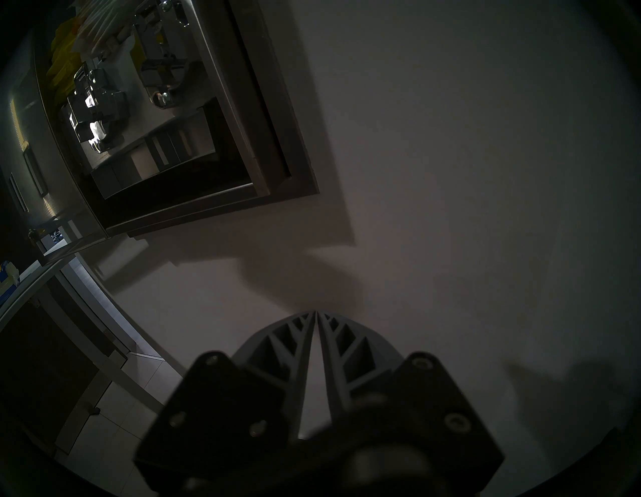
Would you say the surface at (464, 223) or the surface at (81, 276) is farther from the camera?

surface at (81, 276)

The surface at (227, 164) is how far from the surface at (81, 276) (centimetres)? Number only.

205.3

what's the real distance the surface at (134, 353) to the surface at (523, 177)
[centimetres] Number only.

237.9

